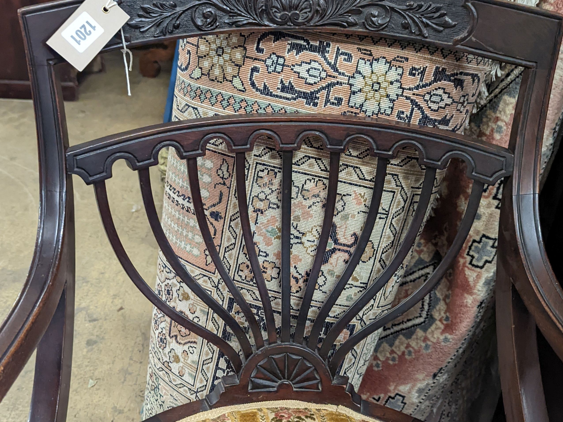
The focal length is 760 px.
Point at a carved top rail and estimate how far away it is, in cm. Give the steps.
Location: (324, 16)
Opposite edges: (21, 12), (557, 25)
Size in pixels = sqrt((557 - 21)**2 + (25 - 12)**2) = 536 px
Real size ~ 49.0 cm
Distance from the camera = focal length * real size / size in pixels = 760 * 49.0 / 536 = 69.5 cm
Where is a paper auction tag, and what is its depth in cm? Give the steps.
Location: (88, 29)
Opposite edges: (63, 56), (114, 2)
Size in pixels = sqrt((114 - 63)**2 + (56 - 2)**2) = 74 px
Real size ~ 6.6 cm
Distance from the camera = focal length * real size / size in pixels = 760 * 6.6 / 74 = 67.8 cm
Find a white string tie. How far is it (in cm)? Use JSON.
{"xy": [124, 44], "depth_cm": 69.3}
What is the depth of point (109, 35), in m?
0.68
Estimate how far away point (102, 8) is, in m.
0.67
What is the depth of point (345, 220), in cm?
82.2
